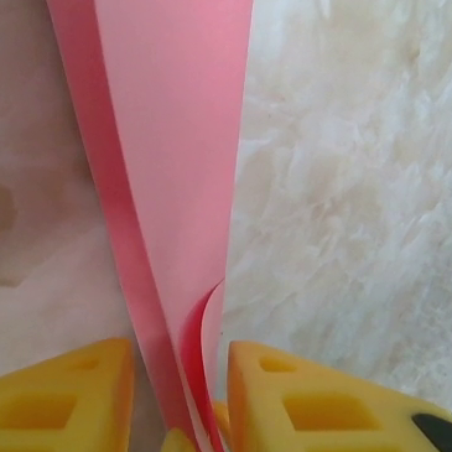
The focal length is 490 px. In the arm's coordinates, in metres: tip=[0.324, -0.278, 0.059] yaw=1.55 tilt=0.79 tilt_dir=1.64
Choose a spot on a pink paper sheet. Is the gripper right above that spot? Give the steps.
Pink paper sheet: pixel (187, 26)
Spot straight below the gripper: (57, 273)
Gap right in the picture ≈ 0.044 m
Gap up in the picture ≈ 0.057 m
Picture right, in the arm's axes = (cos(yaw), sin(yaw)) = (cos(1.55), sin(1.55)) = (0.021, 1.000)
Picture up, in the arm's axes = (-sin(yaw), cos(yaw)) = (-1.000, 0.021)
Move = gap right × picture right + gap up × picture up = 0.044 × (0.021, 1.000) + 0.057 × (-1.000, 0.021) = (-0.056, 0.045) m
Target = tip + move = (0.324, -0.278) + (-0.056, 0.045) = (0.268, -0.233) m
Distance to move = √((-0.056)² + 0.045²) = 0.072 m
Lined up (within 0.02 m)? 0.072 ≥ 0.02, so no
